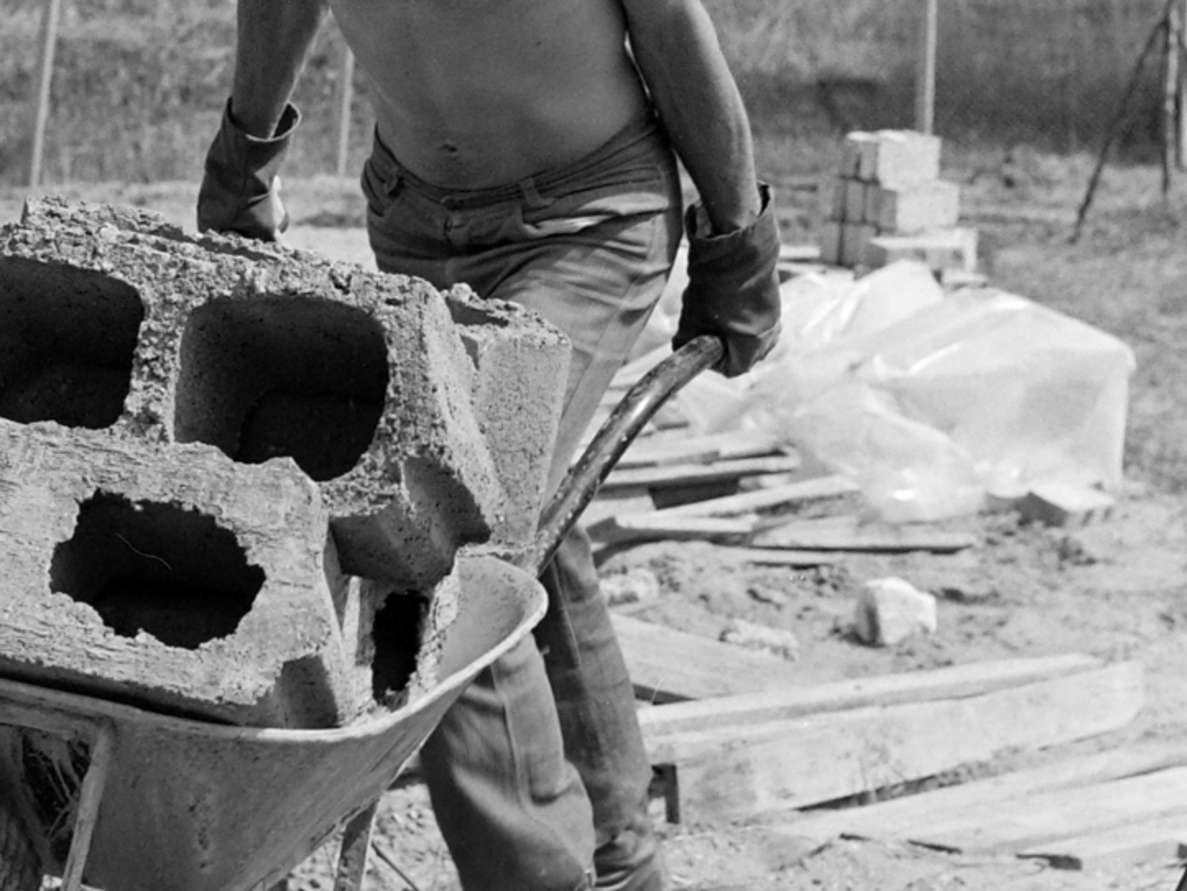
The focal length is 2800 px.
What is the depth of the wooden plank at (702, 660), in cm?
588.7
